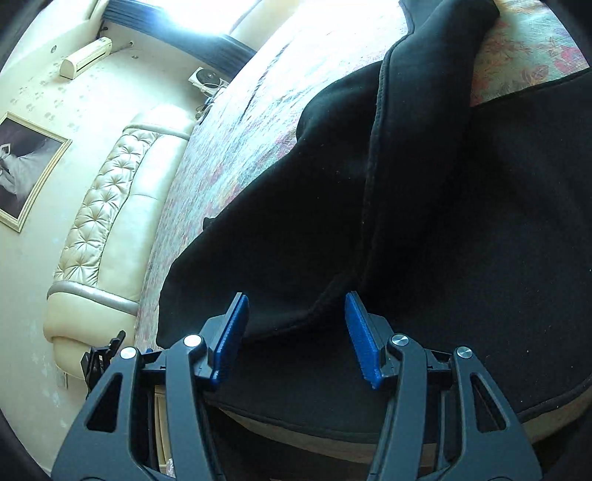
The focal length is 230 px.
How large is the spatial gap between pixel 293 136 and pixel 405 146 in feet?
0.672

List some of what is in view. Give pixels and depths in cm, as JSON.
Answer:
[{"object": "pants", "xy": [444, 204], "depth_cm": 11.1}, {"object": "cream tufted headboard", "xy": [111, 207], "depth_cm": 102.6}]

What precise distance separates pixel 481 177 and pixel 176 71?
3406 millimetres

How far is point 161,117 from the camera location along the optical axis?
143.5 cm

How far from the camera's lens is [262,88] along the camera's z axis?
50.8 centimetres

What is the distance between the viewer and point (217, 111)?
110.9cm

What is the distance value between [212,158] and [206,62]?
2.937 meters

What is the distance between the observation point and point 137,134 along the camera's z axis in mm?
1293

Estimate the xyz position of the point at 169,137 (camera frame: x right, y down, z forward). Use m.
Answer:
(-0.977, -0.794, 1.403)

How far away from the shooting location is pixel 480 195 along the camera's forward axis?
0.313 ft

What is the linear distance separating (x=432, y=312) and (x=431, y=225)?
0.161ft

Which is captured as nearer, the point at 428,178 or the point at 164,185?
the point at 428,178

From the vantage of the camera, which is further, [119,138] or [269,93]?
[119,138]

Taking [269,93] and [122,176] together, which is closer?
[269,93]

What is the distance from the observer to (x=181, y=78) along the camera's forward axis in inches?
81.37

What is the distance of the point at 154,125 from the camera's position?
1361 mm

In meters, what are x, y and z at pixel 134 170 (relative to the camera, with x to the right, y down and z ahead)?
(-1.103, -0.486, 1.189)

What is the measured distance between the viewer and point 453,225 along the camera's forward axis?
4.14 inches
